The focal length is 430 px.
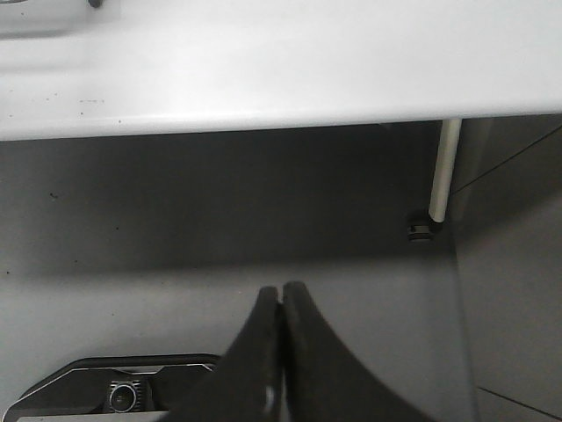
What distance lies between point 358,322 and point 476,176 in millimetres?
434

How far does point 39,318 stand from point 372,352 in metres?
0.799

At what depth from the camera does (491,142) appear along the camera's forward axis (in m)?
0.778

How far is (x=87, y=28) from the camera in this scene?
38.4cm

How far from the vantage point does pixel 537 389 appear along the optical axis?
26.77 inches

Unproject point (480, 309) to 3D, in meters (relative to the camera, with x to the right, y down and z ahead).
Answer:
(0.402, 0.216, 0.866)

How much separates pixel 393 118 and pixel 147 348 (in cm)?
88.2

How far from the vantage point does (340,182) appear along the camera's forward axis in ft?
3.647

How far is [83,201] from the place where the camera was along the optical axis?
3.621ft

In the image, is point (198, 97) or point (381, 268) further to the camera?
point (381, 268)

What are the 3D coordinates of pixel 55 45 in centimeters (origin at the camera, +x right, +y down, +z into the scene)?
(-19.4, -13.5, 38.0)

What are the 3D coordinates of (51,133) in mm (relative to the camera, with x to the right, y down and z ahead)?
(-191, -57, 368)

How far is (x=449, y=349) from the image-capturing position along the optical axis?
1.015 m

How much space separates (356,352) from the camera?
3.359 ft

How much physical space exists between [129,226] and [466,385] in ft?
2.911

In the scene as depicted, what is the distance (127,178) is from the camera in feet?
3.653

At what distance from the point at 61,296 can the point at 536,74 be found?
3.503 ft

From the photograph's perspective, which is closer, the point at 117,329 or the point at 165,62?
the point at 165,62

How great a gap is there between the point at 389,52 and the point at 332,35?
0.052 metres

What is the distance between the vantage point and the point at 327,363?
76 mm

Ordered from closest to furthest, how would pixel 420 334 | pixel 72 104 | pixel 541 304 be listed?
1. pixel 72 104
2. pixel 541 304
3. pixel 420 334

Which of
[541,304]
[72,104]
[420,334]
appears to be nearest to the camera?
[72,104]

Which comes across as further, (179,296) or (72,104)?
(179,296)
